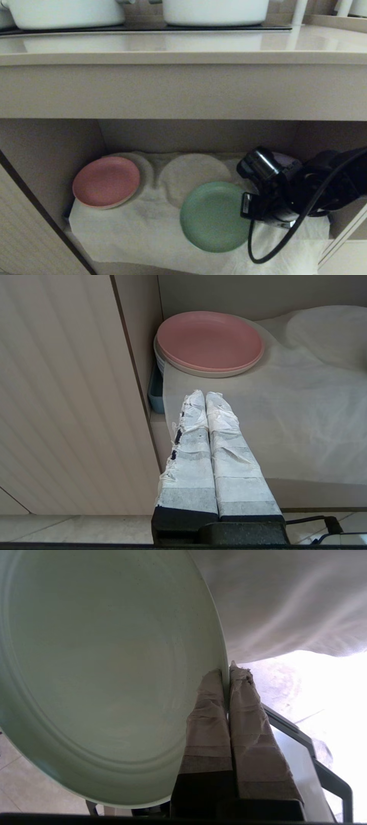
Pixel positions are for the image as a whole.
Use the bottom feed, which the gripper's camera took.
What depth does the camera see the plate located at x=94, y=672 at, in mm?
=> 201 mm
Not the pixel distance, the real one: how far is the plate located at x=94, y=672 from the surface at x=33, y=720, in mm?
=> 65 mm
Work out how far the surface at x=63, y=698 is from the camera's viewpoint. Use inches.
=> 8.3 in
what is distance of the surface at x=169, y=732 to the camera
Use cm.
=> 18.3 cm
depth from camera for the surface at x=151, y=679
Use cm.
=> 18.4 cm
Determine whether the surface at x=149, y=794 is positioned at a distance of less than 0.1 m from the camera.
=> Nope
